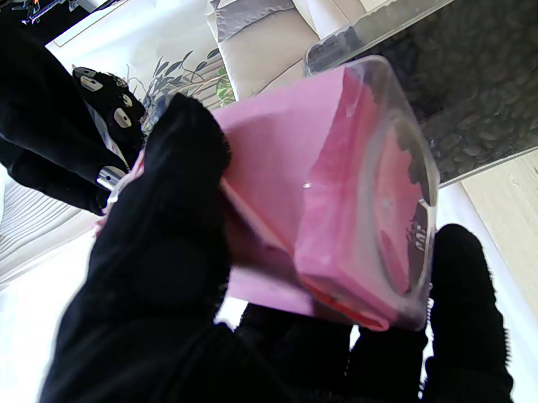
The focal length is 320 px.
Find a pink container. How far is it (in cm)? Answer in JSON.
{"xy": [329, 183], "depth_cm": 7.6}
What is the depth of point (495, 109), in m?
0.153
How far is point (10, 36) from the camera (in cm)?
19.0
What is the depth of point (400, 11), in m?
0.167
